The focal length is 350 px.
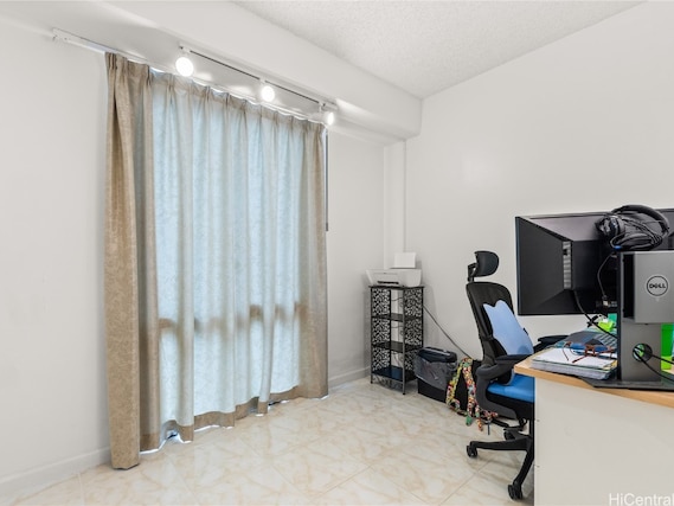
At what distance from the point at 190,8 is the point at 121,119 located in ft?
2.56

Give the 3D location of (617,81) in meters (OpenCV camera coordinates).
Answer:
(1.94, -1.19, 2.48)

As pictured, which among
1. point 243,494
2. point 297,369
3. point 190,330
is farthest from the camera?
point 297,369

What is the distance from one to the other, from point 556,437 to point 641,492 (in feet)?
0.84

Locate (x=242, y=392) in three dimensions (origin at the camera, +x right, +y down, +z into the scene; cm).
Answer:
(-74, 108, 270)

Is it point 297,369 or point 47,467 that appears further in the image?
point 297,369

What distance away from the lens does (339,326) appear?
3524 mm

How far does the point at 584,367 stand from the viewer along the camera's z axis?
1.30 m

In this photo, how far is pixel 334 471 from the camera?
81.1 inches

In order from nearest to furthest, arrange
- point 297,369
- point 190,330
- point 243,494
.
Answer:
point 243,494, point 190,330, point 297,369

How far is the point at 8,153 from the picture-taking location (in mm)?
1840

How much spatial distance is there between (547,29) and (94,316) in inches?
145

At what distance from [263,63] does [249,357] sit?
216 cm

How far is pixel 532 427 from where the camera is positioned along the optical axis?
1.94 m

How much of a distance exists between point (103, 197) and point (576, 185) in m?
3.28

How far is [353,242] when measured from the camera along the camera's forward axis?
3647mm

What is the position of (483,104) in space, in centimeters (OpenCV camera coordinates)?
(131, -132, 318)

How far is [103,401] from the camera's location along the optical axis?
2.14 metres

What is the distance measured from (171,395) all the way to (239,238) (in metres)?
1.19

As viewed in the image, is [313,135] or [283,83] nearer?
[283,83]

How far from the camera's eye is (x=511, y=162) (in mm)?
3016

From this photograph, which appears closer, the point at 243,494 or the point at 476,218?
the point at 243,494

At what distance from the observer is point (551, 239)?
138cm
